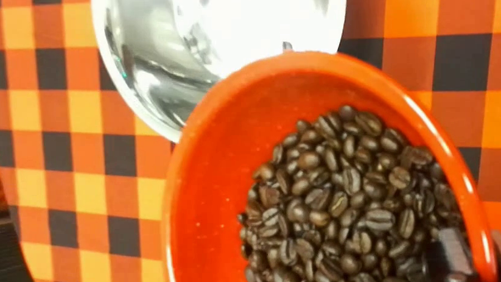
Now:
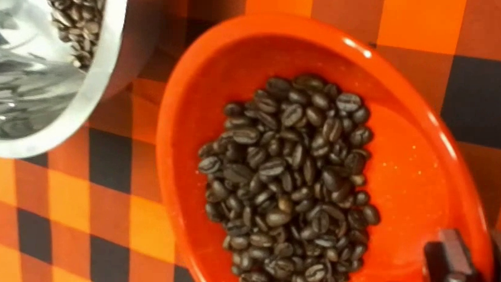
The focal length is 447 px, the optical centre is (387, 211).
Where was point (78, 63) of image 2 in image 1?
hidden
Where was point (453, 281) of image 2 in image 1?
on the gripper
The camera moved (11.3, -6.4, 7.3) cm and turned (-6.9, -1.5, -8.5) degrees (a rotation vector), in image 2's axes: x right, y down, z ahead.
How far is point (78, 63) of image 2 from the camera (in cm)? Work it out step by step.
Same point in image 1: hidden, so can't triangulate
Depth ≈ 28.5 cm
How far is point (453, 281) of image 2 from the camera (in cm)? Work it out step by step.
Same point in image 1: it moves with the camera, so can't triangulate
Depth ≈ 12.8 cm
